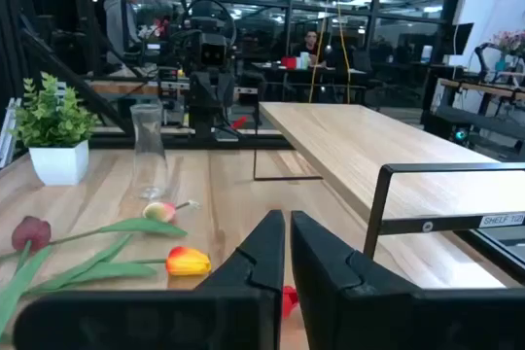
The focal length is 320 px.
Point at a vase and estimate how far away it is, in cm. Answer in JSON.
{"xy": [150, 178], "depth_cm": 51.4}
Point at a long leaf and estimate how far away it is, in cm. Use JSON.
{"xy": [108, 253], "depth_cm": 36.8}
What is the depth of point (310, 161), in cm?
31.7
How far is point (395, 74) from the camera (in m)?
4.485
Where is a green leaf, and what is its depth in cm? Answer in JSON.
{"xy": [139, 224], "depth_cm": 40.7}
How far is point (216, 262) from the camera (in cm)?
37.0
